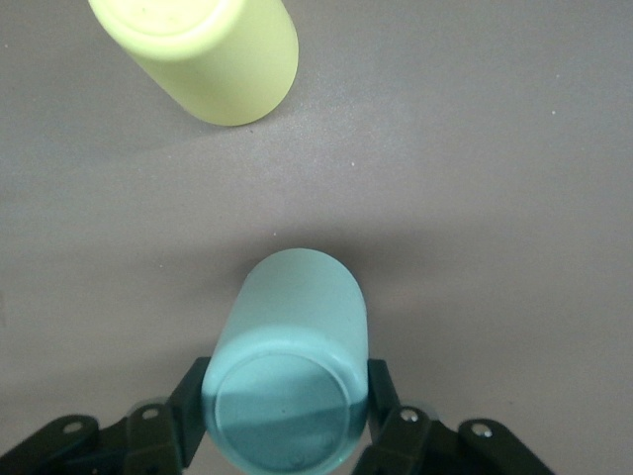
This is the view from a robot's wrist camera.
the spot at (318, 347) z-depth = 121mm.
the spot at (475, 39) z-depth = 200mm.
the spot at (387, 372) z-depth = 142mm.
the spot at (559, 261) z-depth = 211mm.
